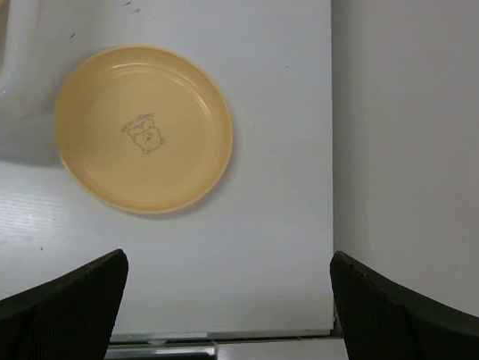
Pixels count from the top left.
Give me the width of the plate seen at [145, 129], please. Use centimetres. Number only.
19.8
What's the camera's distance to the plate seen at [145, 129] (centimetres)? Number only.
41.4
